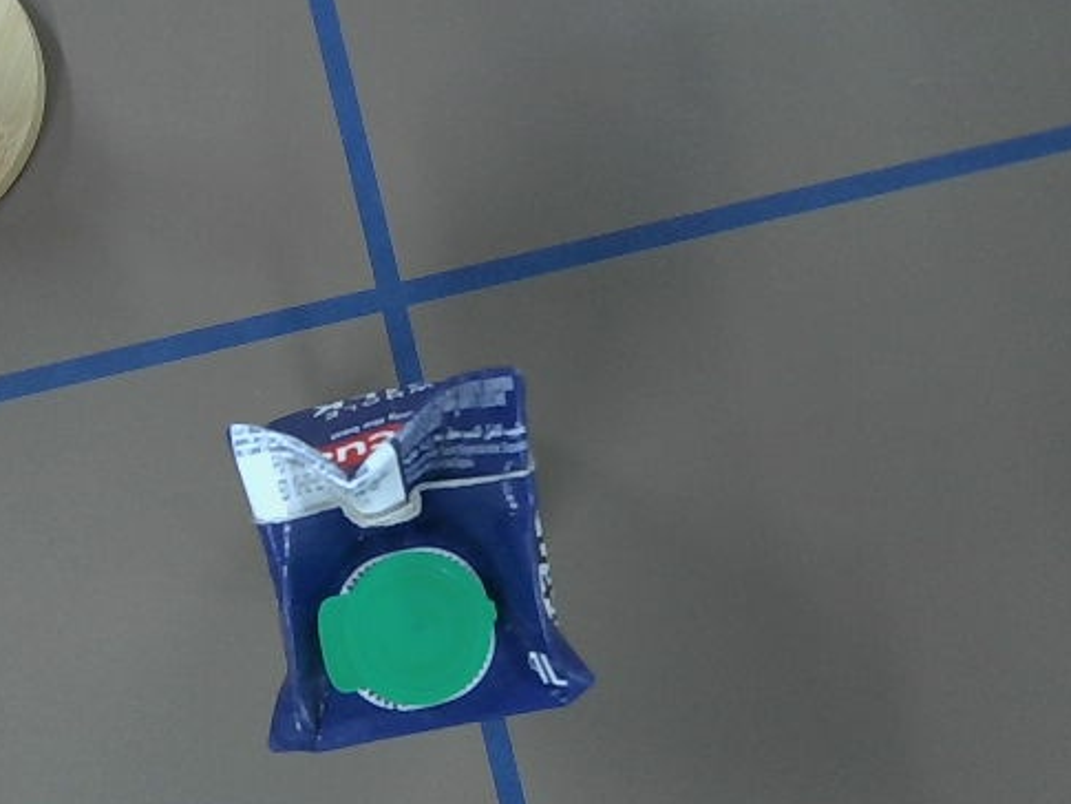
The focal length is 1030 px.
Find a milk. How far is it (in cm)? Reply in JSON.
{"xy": [411, 559], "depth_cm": 20.5}
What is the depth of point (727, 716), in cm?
39.6
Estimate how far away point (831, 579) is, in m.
0.40
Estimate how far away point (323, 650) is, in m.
0.20
